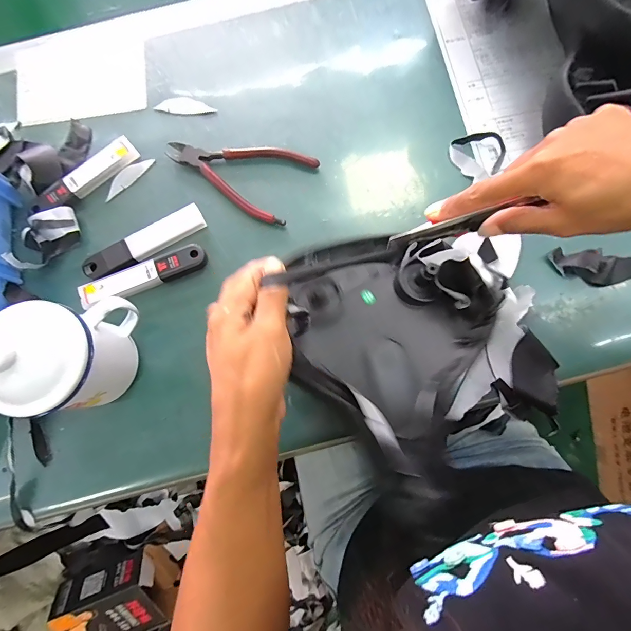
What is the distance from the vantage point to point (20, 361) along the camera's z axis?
248mm

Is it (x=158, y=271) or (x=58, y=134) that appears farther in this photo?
(x=58, y=134)

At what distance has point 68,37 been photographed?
0.43 meters

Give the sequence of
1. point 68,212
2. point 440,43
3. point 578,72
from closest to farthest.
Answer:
point 578,72 → point 68,212 → point 440,43

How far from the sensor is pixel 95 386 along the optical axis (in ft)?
0.97

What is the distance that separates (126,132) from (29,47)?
191mm

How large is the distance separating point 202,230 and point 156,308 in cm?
9.3

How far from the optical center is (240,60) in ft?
1.36

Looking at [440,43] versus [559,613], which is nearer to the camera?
[559,613]

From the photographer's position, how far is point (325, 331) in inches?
11.02

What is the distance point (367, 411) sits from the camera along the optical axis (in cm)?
25.1

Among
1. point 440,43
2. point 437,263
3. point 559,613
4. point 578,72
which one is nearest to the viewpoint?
point 559,613

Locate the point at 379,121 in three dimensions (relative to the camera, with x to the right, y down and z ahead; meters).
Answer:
(0.071, -0.213, 0.383)

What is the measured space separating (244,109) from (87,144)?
18.3 cm

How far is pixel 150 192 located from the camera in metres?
0.38

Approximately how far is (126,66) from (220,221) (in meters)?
0.25

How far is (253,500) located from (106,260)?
0.28 metres

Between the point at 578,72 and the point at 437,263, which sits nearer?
the point at 437,263

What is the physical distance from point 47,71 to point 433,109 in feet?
1.52

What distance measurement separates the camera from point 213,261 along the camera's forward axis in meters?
0.37

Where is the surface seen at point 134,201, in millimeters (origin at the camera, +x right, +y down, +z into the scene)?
(-198, -124, 383)

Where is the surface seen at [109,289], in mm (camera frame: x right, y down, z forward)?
(-204, -26, 348)

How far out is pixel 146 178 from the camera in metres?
0.39
